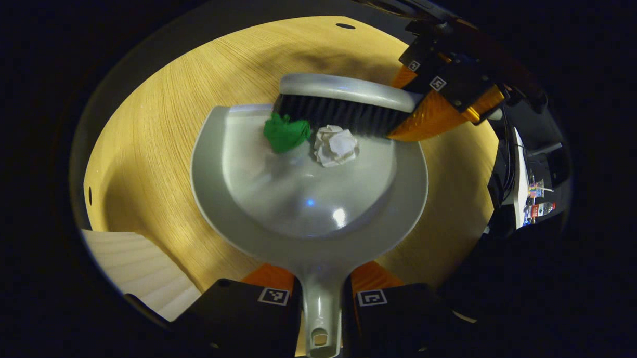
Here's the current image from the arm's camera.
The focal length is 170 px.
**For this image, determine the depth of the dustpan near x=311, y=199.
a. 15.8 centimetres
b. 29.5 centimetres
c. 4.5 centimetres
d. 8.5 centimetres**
a

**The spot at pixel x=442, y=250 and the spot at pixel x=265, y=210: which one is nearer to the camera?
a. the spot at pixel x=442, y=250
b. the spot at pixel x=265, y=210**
b

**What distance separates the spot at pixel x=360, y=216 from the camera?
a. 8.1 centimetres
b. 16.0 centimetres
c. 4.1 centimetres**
b

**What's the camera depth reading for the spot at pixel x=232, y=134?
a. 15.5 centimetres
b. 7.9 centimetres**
a

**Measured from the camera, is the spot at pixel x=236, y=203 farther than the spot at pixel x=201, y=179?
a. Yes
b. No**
a

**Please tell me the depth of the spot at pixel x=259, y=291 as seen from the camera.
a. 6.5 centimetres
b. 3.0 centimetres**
a

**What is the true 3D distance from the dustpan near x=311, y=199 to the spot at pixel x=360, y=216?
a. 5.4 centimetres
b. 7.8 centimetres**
a

